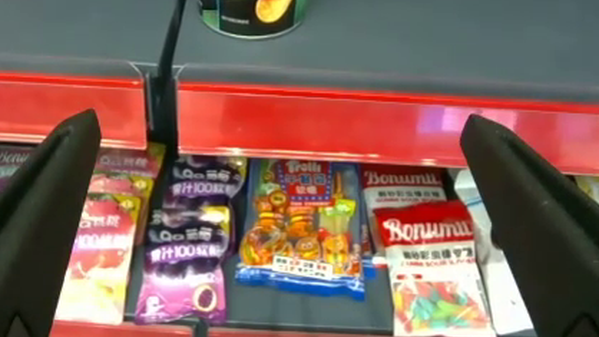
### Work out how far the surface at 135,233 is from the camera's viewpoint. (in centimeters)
Estimated at 58.6cm.

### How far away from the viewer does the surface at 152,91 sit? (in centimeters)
Estimated at 24.1cm.

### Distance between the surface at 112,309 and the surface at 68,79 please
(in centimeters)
I get 39.3cm.

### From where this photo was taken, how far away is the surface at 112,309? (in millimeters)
Roughly 548mm from the viewpoint.

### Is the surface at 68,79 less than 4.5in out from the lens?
nope

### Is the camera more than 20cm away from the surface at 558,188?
nope

